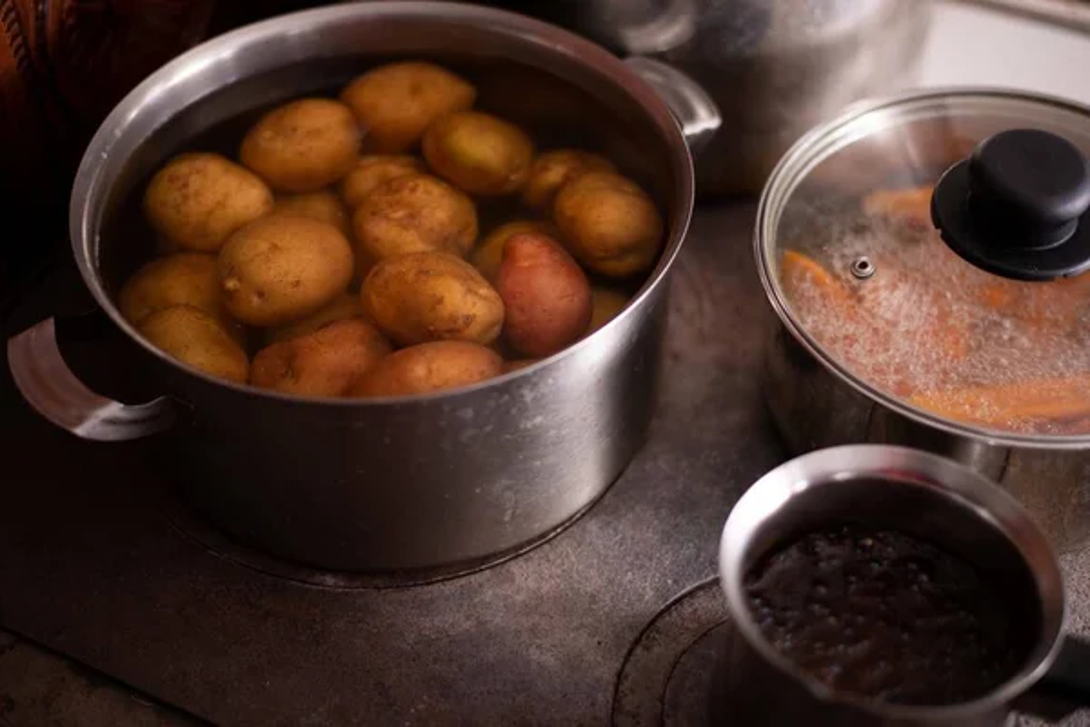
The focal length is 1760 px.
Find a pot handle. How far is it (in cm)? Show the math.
Position in the image: (682, 99)
Opposite edges: (642, 57), (713, 135)
Size in pixels = √((713 - 642)² + (135 - 57)²) = 105 px
True size ≈ 5.3 cm
Distance = focal length × true size / size in pixels = 1760 × 5.3 / 105 = 88.8 cm
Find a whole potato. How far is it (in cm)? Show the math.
Position in the image: (429, 369)
Opposite edges: (349, 388), (502, 358)
Size in pixels = √((502 - 349)² + (388 - 358)²) = 156 px
True size ≈ 6.9 cm
Distance = focal length × true size / size in pixels = 1760 × 6.9 / 156 = 77.8 cm
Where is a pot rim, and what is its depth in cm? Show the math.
Position in the image: (914, 477)
Opposite edges: (733, 509), (1067, 615)
Size in pixels = √((1067 - 733)² + (615 - 509)²) = 350 px
True size ≈ 14.3 cm
Distance = focal length × true size / size in pixels = 1760 × 14.3 / 350 = 71.9 cm
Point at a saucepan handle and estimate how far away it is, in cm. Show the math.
Position in the image: (75, 395)
Opposite edges: (8, 351), (155, 433)
Size in pixels = √((155 - 8)² + (433 - 351)²) = 168 px
True size ≈ 7.4 cm
Distance = focal length × true size / size in pixels = 1760 × 7.4 / 168 = 77.5 cm
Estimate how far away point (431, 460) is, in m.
0.763
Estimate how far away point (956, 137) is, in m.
0.862
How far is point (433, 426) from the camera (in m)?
0.744
